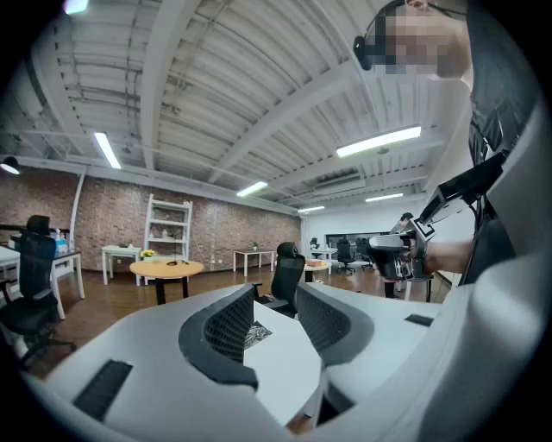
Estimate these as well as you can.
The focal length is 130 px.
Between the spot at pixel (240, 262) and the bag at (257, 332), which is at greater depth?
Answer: the spot at pixel (240, 262)
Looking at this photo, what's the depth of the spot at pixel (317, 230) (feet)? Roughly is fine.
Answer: 21 ft
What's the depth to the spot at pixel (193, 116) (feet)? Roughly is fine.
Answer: 5 ft
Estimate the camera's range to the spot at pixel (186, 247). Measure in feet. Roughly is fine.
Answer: 9 ft
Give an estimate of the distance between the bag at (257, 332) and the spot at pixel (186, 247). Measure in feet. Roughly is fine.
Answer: 10 ft
